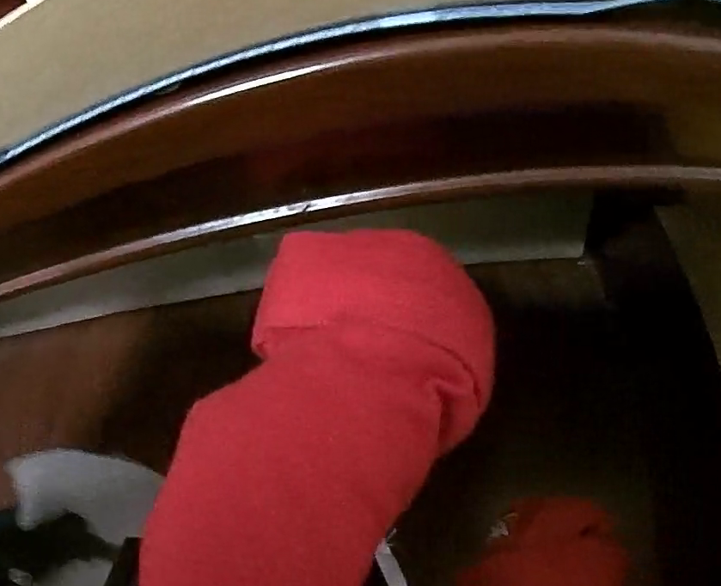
The z-distance from the camera to the rolled red fabric garment at [322, 426] is 98 mm.
The z-distance from the camera to the spot at [392, 326] is 117 mm.
The z-distance from the camera to the spot at [253, 299] is 268 mm.
